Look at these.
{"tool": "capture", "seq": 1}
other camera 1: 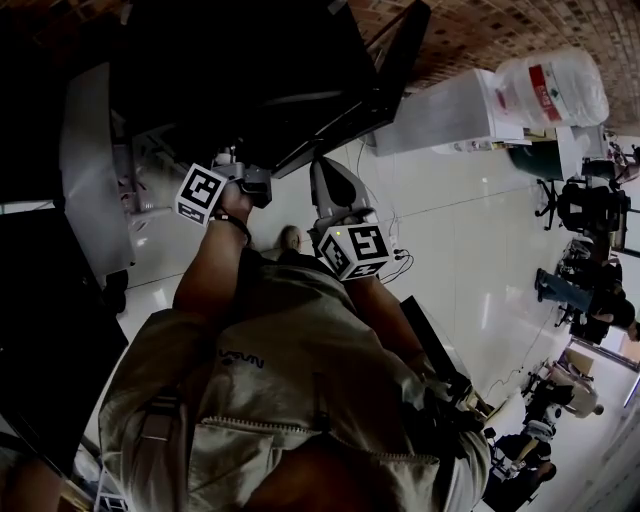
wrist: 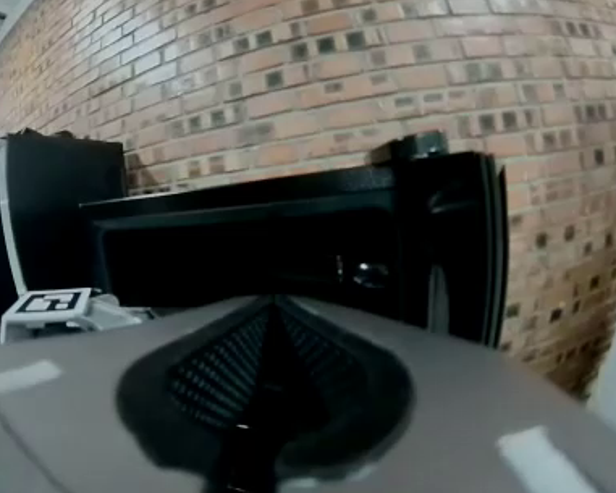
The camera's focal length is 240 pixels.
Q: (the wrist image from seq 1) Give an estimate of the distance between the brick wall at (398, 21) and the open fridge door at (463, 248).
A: Estimated: 59.8 centimetres.
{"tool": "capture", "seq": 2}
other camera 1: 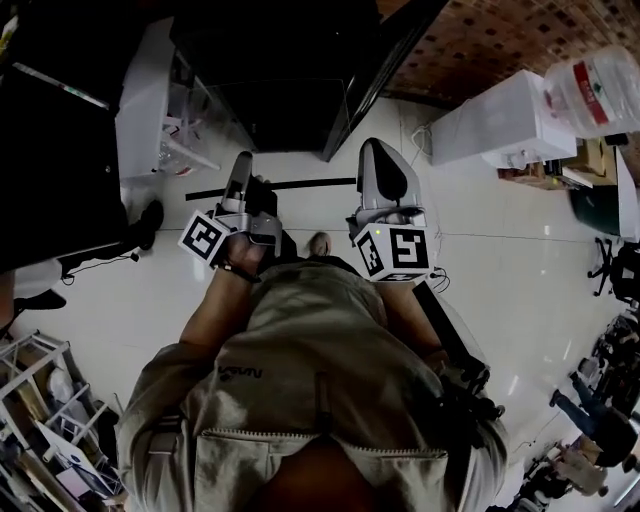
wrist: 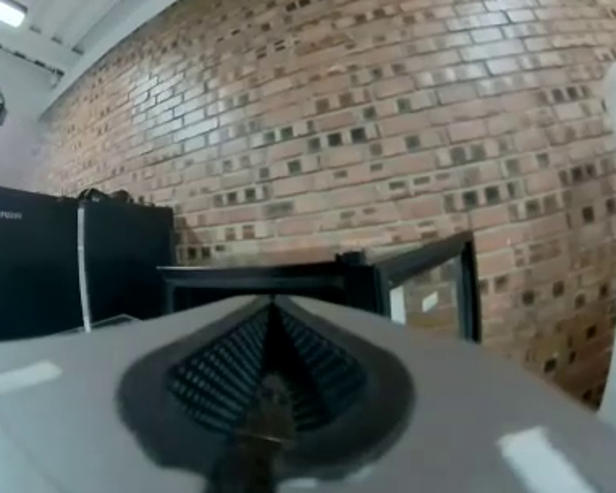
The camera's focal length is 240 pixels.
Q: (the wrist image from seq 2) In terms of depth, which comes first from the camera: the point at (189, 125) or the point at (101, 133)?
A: The point at (189, 125) is the nearer one.
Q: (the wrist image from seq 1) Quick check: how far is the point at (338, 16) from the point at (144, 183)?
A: Straight line: 73.6 centimetres.
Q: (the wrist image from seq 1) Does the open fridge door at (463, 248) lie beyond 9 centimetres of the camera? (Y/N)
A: Y
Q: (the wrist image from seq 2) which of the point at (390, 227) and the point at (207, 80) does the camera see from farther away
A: The point at (207, 80).
